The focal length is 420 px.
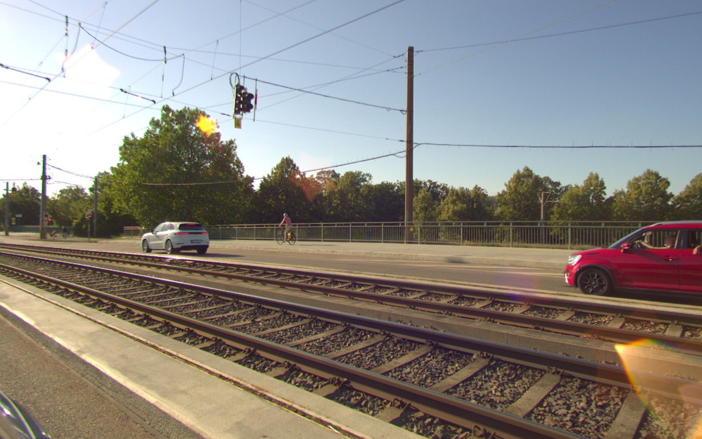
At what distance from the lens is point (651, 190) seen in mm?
62455

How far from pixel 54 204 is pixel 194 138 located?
4012 centimetres

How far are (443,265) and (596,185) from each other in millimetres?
58253

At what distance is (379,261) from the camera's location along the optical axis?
58.1ft

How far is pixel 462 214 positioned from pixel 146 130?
140 feet

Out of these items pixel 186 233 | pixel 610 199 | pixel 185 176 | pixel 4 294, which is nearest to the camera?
pixel 4 294

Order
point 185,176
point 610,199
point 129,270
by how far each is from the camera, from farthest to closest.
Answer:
point 610,199 → point 185,176 → point 129,270

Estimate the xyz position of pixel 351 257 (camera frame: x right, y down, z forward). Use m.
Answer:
(0.04, 1.75, 20.33)

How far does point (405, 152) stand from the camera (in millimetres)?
24618

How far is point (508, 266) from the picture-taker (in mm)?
15306

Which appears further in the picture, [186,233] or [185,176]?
[185,176]

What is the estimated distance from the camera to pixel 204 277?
436 inches

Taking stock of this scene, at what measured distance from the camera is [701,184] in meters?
62.7

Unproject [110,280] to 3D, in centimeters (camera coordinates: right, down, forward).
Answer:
(-599, 146, 1071)

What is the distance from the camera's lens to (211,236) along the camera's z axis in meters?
21.4

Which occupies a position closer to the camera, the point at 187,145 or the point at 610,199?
the point at 187,145

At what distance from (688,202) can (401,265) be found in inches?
2718

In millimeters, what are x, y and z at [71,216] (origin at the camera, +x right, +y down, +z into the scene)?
(-46785, -541, 72139)

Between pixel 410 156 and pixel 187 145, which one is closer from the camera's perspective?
pixel 410 156

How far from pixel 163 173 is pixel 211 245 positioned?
28895 mm

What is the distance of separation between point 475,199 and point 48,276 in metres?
55.8

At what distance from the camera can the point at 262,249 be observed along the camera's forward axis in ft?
83.4

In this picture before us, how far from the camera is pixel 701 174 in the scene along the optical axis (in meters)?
64.5
